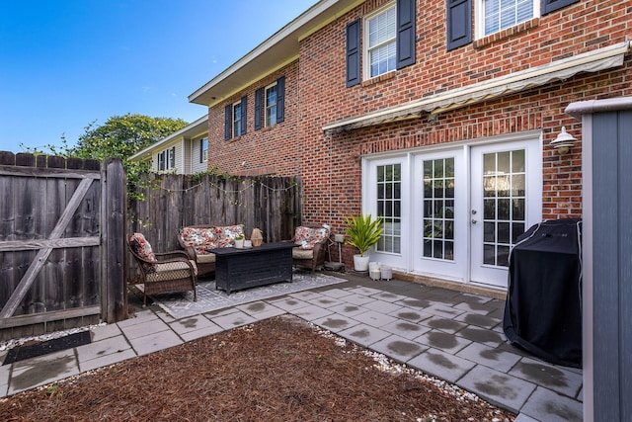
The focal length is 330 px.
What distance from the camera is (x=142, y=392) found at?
7.29ft

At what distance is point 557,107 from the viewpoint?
3811mm

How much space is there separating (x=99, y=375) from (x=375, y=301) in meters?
3.02

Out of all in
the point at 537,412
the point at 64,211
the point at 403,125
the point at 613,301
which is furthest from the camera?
the point at 403,125

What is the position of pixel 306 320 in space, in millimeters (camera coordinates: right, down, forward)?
(-104, 1212, 3600)

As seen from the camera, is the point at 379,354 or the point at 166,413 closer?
the point at 166,413

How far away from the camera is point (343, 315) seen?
12.3ft

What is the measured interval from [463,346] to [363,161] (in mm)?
3851

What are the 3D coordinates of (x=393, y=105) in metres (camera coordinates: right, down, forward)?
(1.30, -1.77, 5.47)

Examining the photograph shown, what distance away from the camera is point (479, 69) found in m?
4.48

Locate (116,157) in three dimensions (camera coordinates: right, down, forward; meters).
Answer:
(-2.23, -0.59, 3.63)

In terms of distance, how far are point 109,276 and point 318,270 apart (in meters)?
3.65

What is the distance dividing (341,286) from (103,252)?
324 cm

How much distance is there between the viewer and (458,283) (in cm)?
480

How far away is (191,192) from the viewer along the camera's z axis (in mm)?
5965

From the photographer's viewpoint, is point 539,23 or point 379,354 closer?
point 379,354

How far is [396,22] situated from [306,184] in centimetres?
348

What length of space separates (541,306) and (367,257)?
3.33 m

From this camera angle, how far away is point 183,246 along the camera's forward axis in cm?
554

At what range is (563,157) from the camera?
378 cm

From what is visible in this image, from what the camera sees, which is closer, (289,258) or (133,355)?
(133,355)

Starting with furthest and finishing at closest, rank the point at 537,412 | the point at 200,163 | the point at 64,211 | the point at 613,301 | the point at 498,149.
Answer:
1. the point at 200,163
2. the point at 498,149
3. the point at 64,211
4. the point at 537,412
5. the point at 613,301

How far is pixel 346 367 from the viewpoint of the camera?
2.56m
